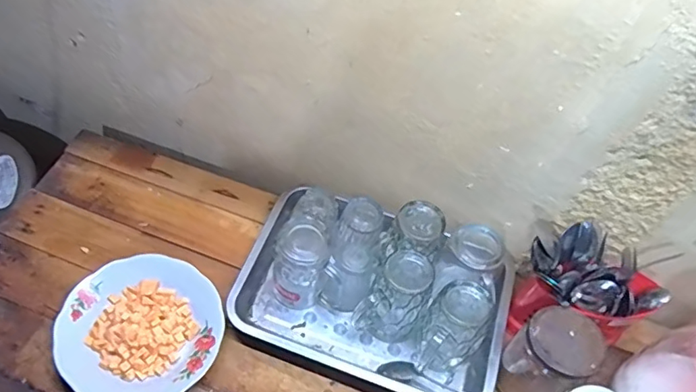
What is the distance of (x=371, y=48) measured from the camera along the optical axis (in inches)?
24.86

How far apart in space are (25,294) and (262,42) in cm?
47.4

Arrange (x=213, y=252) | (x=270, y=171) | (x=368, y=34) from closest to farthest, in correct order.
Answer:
1. (x=368, y=34)
2. (x=213, y=252)
3. (x=270, y=171)

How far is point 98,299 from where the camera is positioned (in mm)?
674

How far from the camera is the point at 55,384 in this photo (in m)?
0.615

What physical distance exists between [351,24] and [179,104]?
1.135 ft

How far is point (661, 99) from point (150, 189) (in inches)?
26.43

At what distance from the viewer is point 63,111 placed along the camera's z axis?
0.988m

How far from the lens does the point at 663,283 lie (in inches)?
29.24

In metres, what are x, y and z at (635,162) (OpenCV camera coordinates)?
(0.311, -0.034, 0.632)

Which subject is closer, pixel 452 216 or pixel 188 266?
pixel 188 266

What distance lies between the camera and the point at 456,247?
27.94 inches

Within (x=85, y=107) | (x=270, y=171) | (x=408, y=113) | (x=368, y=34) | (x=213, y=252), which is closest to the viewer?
(x=368, y=34)

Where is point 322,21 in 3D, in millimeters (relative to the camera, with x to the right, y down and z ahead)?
(-33, -201, 631)

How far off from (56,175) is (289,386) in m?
0.512

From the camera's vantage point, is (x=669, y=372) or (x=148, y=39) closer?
(x=669, y=372)

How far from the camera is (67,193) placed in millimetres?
799

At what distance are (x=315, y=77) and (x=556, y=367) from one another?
0.441 meters

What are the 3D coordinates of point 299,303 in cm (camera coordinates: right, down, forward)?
(-6.9, 14.9, 72.9)

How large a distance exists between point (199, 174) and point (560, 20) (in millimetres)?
555

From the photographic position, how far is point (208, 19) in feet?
2.239

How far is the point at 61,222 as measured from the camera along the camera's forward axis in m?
0.771
